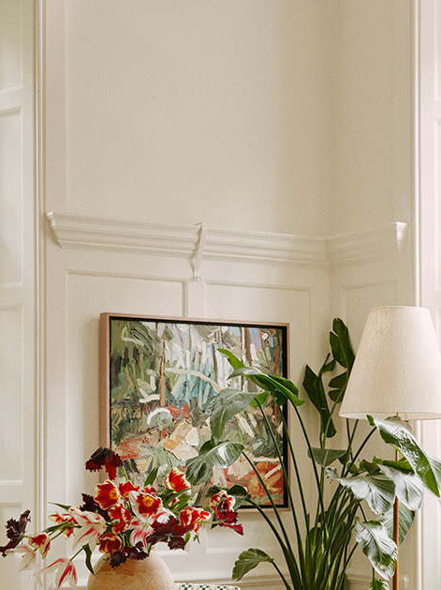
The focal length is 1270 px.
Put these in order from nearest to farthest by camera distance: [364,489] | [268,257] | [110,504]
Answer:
[110,504], [364,489], [268,257]

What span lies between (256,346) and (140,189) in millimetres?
971

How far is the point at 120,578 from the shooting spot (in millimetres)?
3819

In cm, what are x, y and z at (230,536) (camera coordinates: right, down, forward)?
(5, 119, 620)

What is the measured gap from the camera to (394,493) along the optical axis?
541cm

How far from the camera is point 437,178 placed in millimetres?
6162

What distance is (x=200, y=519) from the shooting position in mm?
3937

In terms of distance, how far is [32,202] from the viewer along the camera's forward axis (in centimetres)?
578

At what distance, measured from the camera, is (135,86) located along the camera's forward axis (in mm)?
6120

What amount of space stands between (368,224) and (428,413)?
140cm

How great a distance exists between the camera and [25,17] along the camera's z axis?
5.92 m

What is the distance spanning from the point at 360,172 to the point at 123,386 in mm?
1684

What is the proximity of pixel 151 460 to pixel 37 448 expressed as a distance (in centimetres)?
58

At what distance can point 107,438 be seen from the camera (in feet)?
19.0

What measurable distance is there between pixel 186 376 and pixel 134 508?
2.28m

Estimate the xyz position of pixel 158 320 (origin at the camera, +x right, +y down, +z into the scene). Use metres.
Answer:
(-0.29, 0.12, 6.03)

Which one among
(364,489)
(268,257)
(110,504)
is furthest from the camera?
(268,257)

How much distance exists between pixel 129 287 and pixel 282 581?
1.59m

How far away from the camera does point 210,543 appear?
6.11m

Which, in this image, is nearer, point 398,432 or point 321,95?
point 398,432

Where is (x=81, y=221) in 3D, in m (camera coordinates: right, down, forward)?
(-0.63, -0.33, 5.81)

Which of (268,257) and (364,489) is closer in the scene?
(364,489)
